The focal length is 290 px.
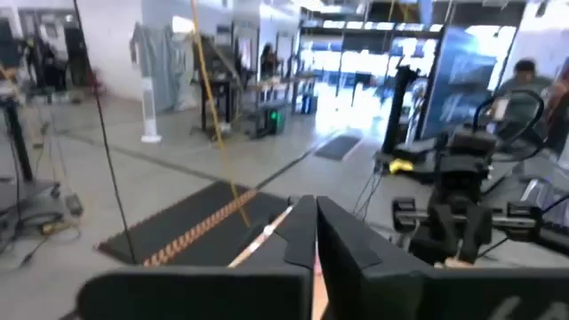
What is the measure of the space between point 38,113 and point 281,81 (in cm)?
403.9

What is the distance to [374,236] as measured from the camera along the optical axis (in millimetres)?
72

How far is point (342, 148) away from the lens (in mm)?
4730

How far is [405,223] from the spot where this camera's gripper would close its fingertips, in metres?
0.390

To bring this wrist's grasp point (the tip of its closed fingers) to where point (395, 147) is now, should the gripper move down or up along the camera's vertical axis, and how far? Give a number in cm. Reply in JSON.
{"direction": "up", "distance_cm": 9.0}

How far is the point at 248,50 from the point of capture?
17.333 ft

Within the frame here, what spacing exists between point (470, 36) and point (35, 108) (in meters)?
5.902

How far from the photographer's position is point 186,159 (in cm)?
369.0

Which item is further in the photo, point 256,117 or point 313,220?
point 256,117

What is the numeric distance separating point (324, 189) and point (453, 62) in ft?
7.282

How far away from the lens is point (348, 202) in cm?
300.9

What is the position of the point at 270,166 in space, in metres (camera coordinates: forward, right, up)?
(3.735, -0.208, -0.048)

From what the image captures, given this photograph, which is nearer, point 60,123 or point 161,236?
point 161,236

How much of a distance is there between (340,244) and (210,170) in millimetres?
3478

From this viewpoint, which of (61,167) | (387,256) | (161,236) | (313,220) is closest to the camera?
(387,256)

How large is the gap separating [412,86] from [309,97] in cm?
444.9

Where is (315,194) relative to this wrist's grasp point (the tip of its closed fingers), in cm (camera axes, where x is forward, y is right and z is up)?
(300.9, 29.6, -31.9)

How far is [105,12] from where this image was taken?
17.121 ft

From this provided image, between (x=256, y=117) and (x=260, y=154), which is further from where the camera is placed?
(x=256, y=117)

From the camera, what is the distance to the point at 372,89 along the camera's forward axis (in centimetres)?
533.7

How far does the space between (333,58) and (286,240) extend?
5.623 m

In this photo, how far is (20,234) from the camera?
6.805 ft

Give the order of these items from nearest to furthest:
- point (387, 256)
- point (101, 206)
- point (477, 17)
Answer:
point (387, 256) → point (101, 206) → point (477, 17)

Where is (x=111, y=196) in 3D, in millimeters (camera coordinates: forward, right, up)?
(2696, -1654, -312)

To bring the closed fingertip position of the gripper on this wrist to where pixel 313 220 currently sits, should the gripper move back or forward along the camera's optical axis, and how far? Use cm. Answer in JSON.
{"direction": "back", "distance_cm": 2.6}

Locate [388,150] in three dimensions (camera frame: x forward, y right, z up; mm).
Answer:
(1336, 475, 57)

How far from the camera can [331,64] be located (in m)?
5.333
